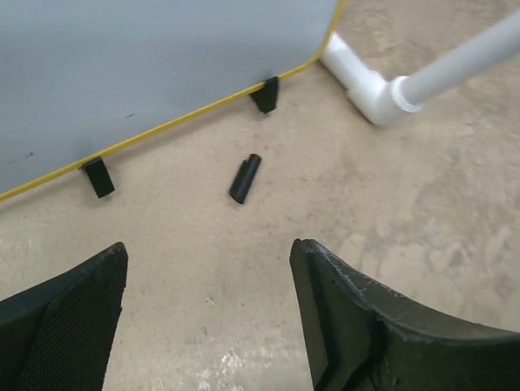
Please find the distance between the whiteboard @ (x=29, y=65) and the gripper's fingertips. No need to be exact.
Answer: 118 millimetres.
